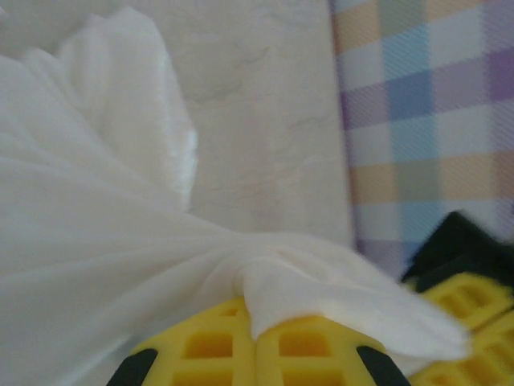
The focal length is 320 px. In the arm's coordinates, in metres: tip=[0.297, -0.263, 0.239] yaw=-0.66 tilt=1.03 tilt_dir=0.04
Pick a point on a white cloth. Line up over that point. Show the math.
White cloth: pixel (63, 291)
Going straight down, the gripper lands at: (33, 271)
Offset right in the picture ≈ 0.016 m
Offset up in the picture ≈ -0.014 m
Picture right, in the arm's axes = (cos(yaw), sin(yaw)) = (cos(-0.66), sin(-0.66)) = (0.790, -0.613)
Picture up, in the arm's axes = (-sin(yaw), cos(yaw)) = (0.613, 0.790)
Move = offset right * picture right + offset up * picture up = 0.016 * (0.790, -0.613) + (-0.014) * (0.613, 0.790) = (0.004, -0.021) m
Goal = tip + move = (0.297, -0.263) + (0.004, -0.021) = (0.301, -0.284) m
Distance to move = sqrt(0.004^2 + (-0.021)^2) = 0.021 m
Lined up to begin with (within 0.02 m)? 0.021 >= 0.02, so no
